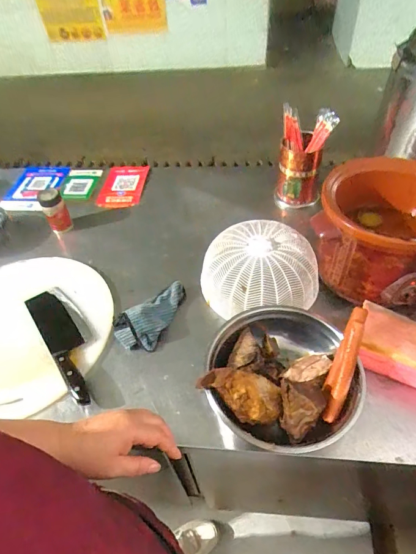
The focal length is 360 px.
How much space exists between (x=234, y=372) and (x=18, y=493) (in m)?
0.400

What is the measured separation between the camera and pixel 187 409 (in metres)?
0.620

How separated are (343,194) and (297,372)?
1.139 feet

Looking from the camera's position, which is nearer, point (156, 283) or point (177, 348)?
point (177, 348)

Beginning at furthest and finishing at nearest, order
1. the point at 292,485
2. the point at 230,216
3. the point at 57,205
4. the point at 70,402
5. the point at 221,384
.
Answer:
the point at 230,216, the point at 57,205, the point at 292,485, the point at 70,402, the point at 221,384

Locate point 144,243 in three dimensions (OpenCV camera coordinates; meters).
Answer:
(-0.159, -0.084, 0.916)

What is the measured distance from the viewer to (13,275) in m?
0.828

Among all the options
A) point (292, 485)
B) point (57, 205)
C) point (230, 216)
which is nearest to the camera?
point (292, 485)

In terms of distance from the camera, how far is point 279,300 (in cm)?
67.9

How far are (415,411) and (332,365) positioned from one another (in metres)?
0.156

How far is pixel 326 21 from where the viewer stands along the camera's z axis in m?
2.110

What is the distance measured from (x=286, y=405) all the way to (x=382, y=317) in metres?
0.237

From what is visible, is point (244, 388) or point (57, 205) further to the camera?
point (57, 205)

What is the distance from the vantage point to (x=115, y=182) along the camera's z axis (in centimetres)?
109.3

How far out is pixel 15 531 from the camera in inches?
6.69

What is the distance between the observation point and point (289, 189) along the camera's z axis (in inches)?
36.79

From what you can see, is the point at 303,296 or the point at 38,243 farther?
the point at 38,243

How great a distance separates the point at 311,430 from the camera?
55.4 centimetres

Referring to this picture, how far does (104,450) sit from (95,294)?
17.22 inches

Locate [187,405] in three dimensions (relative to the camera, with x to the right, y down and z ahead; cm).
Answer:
(-3.5, 22.0, 62.3)

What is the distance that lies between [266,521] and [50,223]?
112.7 centimetres

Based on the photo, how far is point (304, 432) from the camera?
1.758 ft

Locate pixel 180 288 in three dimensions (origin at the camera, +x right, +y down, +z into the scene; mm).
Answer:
(-57, 24, 766)
